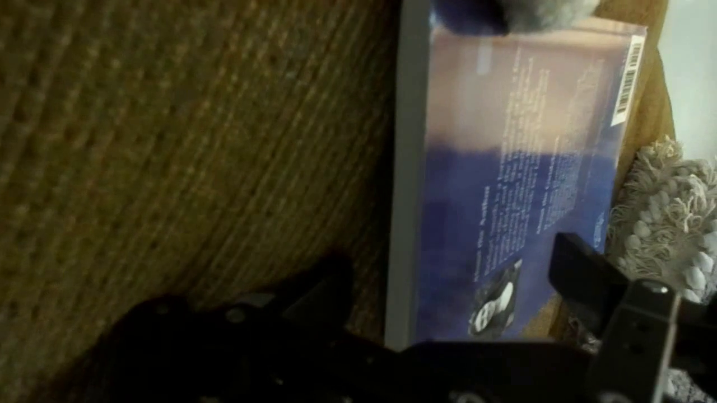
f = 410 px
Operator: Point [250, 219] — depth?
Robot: 9.8 centimetres.
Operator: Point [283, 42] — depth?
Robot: 8.6 centimetres.
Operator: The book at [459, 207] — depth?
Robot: 13.8 centimetres.
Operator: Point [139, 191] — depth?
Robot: 7.6 centimetres.
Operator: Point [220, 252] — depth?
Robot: 9.5 centimetres.
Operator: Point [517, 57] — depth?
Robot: 14.0 centimetres.
